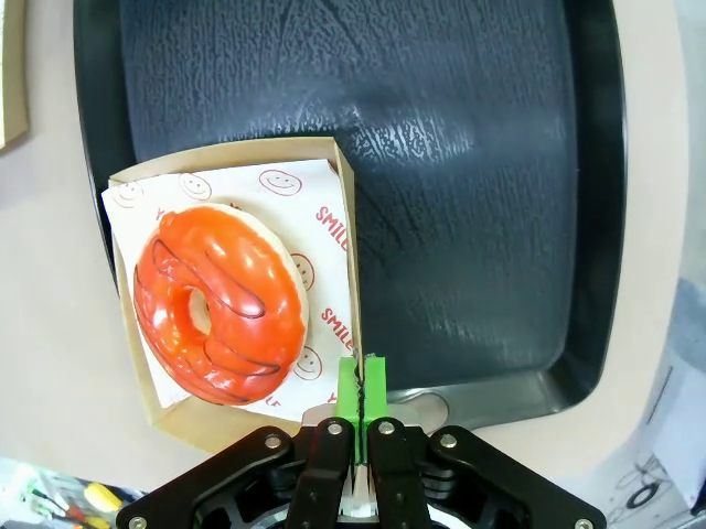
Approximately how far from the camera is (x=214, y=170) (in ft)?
0.50

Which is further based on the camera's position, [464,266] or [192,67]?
[464,266]

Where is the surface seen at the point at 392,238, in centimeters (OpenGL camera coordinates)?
(2.1, 1.9, -21.6)

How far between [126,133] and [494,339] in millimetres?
254

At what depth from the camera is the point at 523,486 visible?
7.6cm

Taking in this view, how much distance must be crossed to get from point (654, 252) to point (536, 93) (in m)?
0.14

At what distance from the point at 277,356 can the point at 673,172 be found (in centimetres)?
26.5

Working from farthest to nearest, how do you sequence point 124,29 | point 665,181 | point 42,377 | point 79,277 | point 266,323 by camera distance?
point 42,377 > point 79,277 > point 665,181 > point 124,29 > point 266,323

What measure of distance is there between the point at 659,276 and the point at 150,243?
311mm

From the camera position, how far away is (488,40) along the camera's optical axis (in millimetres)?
176

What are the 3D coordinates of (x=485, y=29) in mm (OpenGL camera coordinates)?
(69, 128, -174)

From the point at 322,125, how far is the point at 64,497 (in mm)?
851

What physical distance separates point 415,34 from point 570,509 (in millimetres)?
205

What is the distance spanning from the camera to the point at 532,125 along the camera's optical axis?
19.2cm

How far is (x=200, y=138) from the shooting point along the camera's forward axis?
196 millimetres

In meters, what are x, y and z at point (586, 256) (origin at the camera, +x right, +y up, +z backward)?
(0.139, 0.011, -0.212)

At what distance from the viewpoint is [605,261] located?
0.20m

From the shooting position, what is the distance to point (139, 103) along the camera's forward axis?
18.9 cm

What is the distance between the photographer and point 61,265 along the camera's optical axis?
0.23 metres

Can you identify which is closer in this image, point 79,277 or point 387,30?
point 387,30

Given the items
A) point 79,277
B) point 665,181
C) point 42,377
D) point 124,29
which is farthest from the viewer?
point 42,377

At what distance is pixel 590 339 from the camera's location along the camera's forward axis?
0.720 feet

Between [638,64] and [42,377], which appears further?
[42,377]
